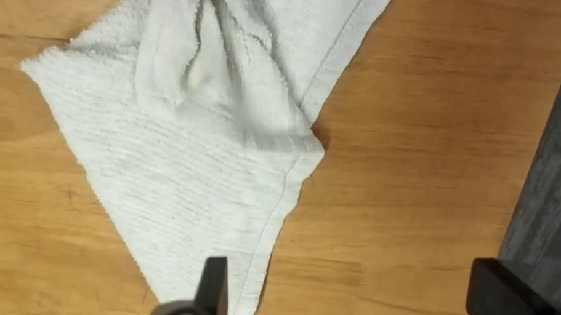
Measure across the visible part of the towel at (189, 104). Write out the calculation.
Actual span ≈ 17.2 cm
Edges: (55, 46), (319, 161)
Span in pixels = √((319 - 55)² + (161 - 46)²) = 288 px
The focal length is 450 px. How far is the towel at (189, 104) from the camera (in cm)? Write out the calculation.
Distance = focal length · actual span / span in pixels = 450 · 17.2 / 288 = 26.9 cm
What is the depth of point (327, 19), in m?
0.259
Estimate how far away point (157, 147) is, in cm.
29.9
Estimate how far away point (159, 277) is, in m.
0.357
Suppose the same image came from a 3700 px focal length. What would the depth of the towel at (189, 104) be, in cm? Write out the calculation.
Distance = focal length · actual span / span in pixels = 3700 · 17.2 / 288 = 221.0 cm
